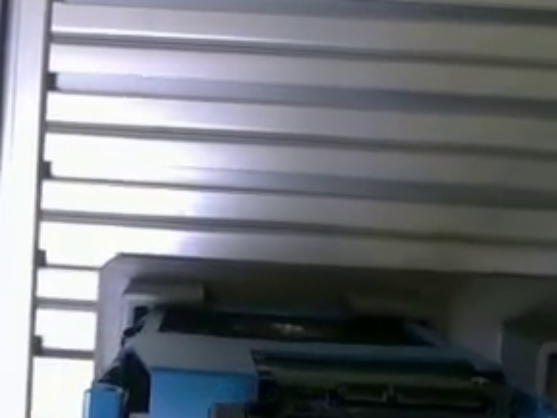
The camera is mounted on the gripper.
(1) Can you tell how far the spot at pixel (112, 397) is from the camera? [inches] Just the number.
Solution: 7.0
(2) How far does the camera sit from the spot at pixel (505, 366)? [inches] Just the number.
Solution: 13.5
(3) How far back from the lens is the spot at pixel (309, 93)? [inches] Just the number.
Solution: 13.5
